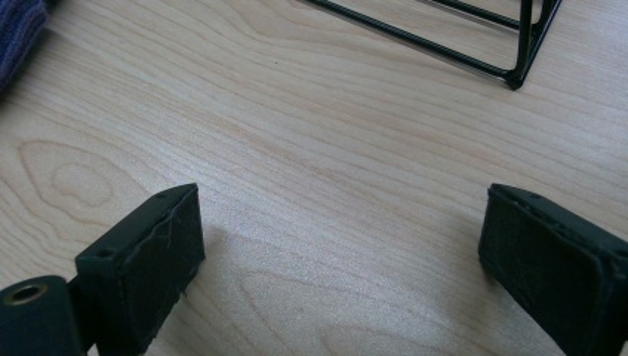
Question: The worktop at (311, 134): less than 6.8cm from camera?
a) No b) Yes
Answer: a

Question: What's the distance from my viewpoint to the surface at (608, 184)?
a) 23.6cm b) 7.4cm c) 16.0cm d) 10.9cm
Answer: d

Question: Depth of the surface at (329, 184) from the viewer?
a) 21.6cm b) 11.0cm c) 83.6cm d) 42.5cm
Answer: b

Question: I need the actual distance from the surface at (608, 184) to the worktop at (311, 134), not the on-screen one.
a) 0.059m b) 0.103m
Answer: b

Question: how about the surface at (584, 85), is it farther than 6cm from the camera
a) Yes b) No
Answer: a

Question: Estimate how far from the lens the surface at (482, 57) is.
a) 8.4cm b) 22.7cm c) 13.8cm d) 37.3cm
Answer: c

